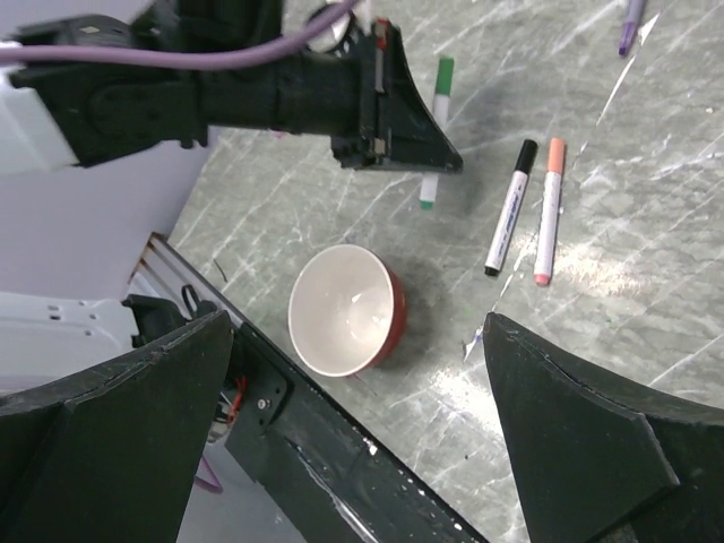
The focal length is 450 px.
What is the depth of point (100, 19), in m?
0.245
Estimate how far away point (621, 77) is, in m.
0.359
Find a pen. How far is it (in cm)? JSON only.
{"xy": [514, 198], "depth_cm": 37.8}
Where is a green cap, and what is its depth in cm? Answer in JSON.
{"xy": [444, 85], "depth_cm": 36.1}
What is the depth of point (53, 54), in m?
0.221
